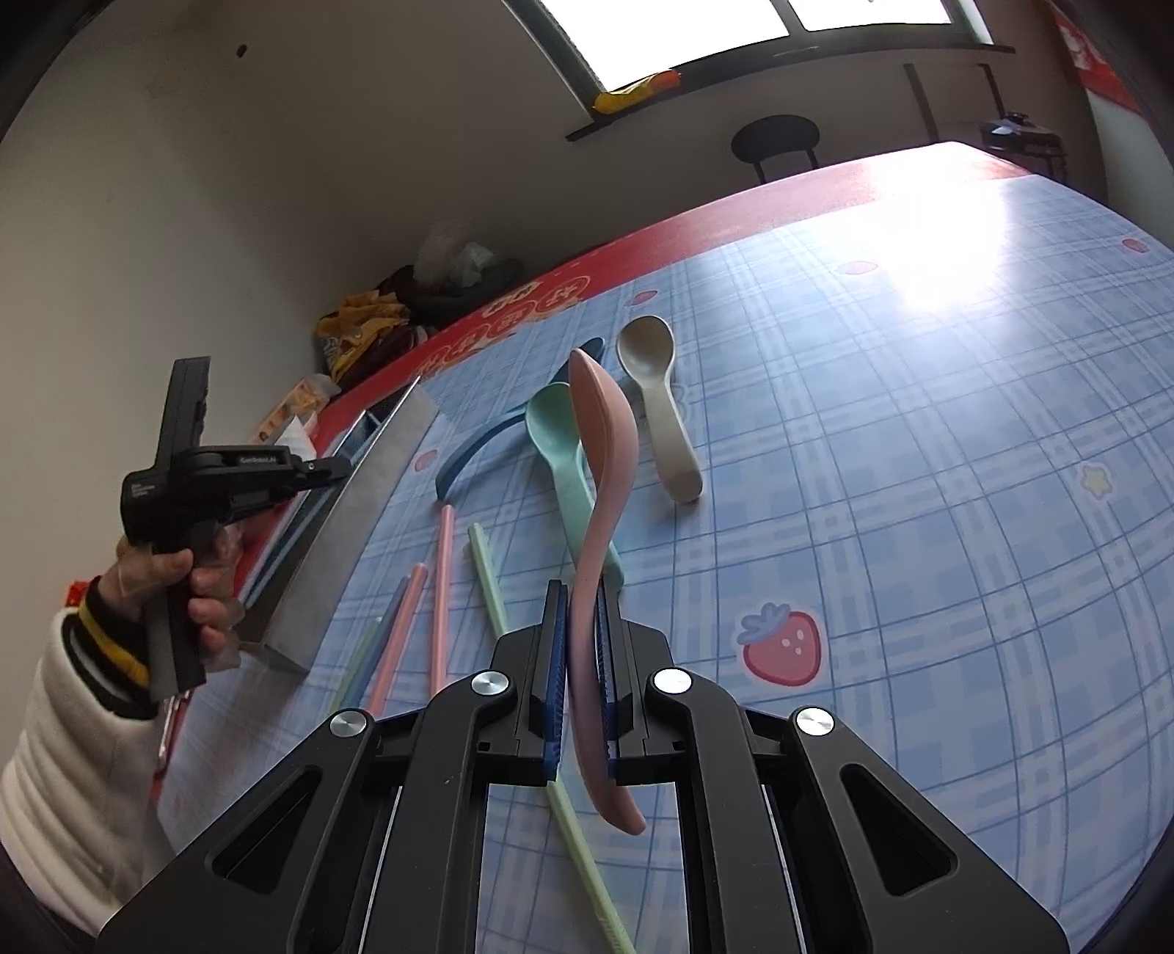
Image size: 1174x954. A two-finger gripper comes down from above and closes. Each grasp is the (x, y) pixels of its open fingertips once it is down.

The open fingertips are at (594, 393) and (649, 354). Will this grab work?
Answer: No

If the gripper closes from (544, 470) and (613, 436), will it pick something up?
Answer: No

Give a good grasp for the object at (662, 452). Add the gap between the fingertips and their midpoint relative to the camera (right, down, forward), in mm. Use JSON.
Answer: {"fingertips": [[630, 415], [701, 382]], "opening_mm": 41, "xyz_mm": [44, -46, 228]}

